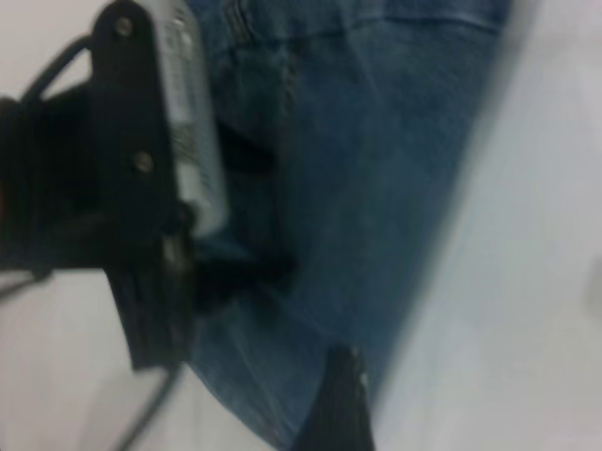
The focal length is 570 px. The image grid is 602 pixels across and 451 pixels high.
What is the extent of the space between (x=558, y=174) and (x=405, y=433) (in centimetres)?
13.4

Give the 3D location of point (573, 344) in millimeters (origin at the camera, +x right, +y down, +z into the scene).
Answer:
(104, 43, 217)

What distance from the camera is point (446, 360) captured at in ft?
0.821

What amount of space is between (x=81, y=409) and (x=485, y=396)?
1.248ft

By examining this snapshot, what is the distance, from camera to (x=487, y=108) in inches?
9.13

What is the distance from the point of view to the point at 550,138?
216 millimetres

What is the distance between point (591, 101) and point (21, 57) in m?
0.523

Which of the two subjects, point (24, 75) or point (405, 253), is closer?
point (405, 253)

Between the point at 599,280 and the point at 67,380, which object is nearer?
the point at 599,280

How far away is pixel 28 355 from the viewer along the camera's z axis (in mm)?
571

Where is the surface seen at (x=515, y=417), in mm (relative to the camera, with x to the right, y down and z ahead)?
(89, 76, 233)

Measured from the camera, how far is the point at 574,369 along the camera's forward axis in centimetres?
21.9

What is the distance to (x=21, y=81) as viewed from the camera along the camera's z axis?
55.7 centimetres

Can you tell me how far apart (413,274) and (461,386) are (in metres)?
0.052

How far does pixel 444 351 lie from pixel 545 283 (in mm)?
54

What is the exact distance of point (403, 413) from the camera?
267mm

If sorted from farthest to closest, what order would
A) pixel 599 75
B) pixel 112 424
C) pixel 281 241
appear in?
pixel 112 424
pixel 281 241
pixel 599 75

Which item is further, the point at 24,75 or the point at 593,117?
the point at 24,75

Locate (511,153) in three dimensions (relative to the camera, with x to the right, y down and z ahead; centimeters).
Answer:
(8.5, -3.0, 22.7)

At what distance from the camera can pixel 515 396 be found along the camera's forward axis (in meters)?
0.231

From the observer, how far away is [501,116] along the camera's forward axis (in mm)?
229

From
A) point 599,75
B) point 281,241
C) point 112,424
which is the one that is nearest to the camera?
point 599,75

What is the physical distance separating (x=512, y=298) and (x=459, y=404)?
0.053 metres
